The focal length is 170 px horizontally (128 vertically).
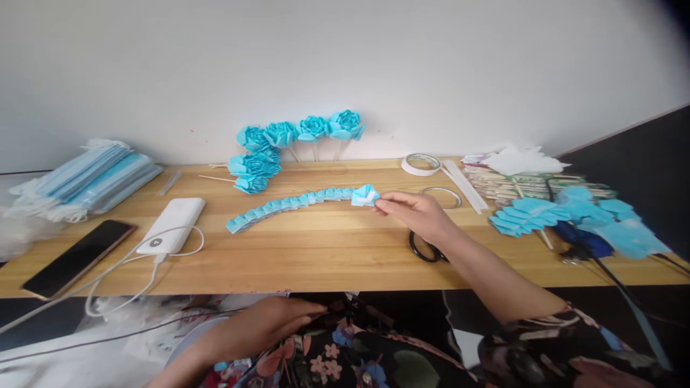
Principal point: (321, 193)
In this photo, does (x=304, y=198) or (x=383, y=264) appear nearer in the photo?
(x=383, y=264)

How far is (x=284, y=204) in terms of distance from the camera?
37.3 cm

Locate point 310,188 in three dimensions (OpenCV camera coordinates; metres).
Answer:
(-0.028, -0.015, 0.414)

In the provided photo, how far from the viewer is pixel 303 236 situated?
32.7cm

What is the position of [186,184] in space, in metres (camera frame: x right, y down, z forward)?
(-0.352, -0.030, 0.440)

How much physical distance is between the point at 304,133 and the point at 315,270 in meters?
0.34

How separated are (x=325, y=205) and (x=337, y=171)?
0.14 metres

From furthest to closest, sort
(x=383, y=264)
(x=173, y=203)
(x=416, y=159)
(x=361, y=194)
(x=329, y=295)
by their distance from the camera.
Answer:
(x=416, y=159)
(x=329, y=295)
(x=173, y=203)
(x=383, y=264)
(x=361, y=194)

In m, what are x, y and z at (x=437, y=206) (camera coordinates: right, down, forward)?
(0.151, 0.023, 0.221)

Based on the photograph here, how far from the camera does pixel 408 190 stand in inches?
15.66

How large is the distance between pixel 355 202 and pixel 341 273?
16.9 cm

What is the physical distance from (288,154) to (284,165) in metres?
0.05

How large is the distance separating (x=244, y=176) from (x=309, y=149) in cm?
18.7

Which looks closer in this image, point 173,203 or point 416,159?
point 173,203

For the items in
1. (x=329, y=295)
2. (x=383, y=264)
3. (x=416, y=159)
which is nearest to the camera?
(x=383, y=264)

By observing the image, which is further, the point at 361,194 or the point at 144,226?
the point at 144,226

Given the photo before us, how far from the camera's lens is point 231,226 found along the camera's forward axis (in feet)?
1.11

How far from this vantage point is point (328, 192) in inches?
15.37

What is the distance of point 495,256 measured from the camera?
0.676 feet

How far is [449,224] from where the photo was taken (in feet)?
0.69

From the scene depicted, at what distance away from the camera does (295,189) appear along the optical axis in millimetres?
414

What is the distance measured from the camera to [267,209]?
0.36 metres

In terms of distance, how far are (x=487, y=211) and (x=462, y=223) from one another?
0.07m
